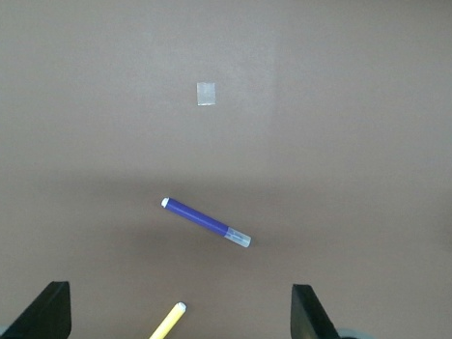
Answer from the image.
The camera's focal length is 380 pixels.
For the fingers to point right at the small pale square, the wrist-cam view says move up.
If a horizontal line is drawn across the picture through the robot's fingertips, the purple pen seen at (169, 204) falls above it.
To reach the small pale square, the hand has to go right.
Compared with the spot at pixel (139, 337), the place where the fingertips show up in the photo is higher.
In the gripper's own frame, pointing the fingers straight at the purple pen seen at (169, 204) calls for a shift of 1.6 inches left and 1.6 inches down.
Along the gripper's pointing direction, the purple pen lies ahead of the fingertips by 13.6 inches.
